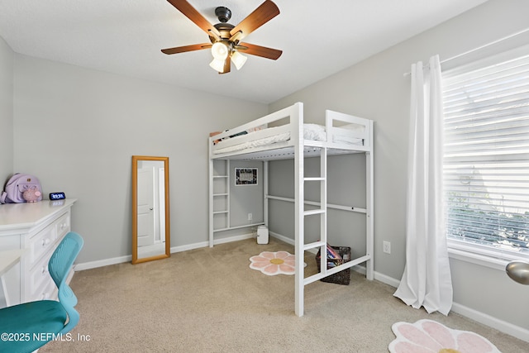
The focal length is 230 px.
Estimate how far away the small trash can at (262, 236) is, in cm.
366.4
